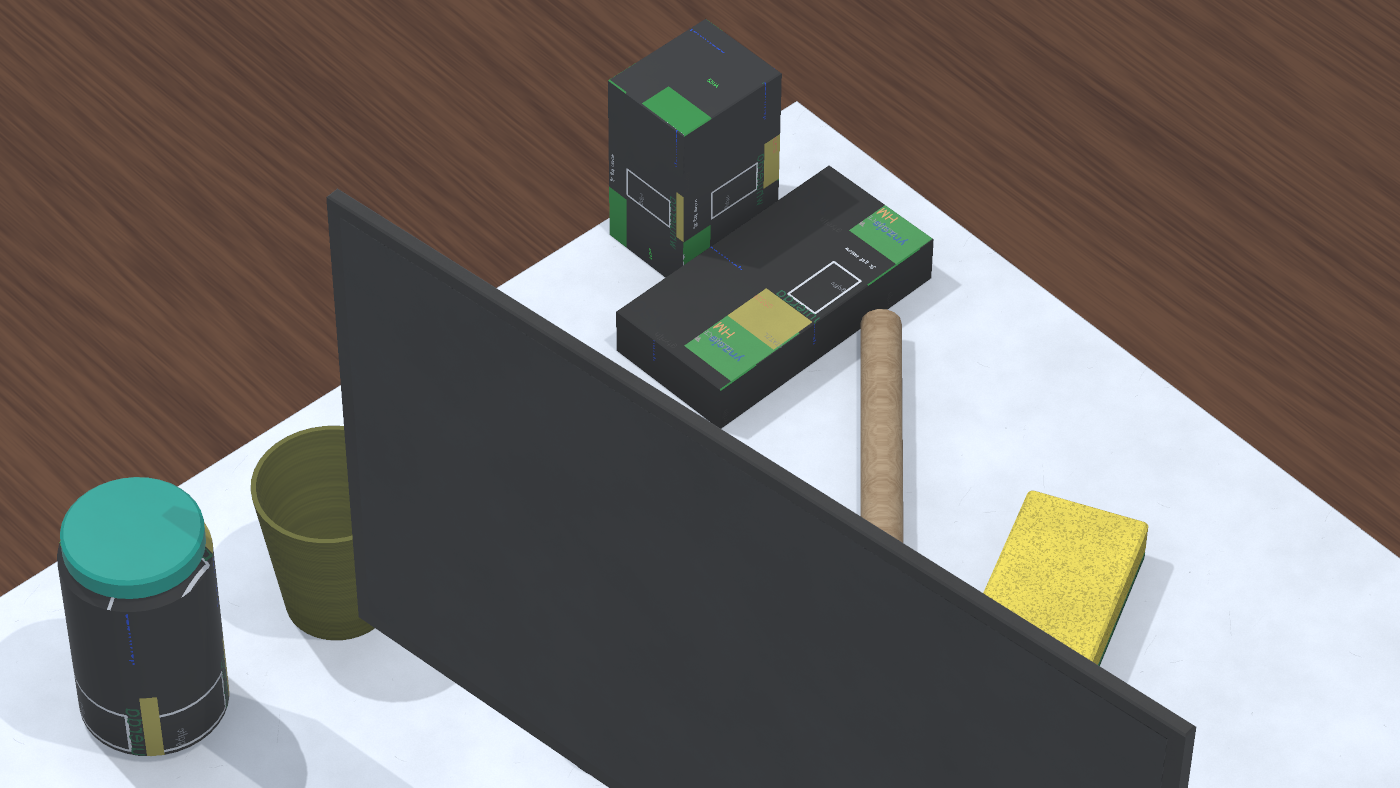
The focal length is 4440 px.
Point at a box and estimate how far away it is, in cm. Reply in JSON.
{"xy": [773, 296], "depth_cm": 268.1}
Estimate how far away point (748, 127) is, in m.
2.68
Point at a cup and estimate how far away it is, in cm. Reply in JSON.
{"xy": [310, 530], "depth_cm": 256.0}
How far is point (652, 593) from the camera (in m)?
2.18
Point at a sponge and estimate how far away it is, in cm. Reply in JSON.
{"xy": [1069, 570], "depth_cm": 254.3}
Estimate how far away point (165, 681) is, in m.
2.43
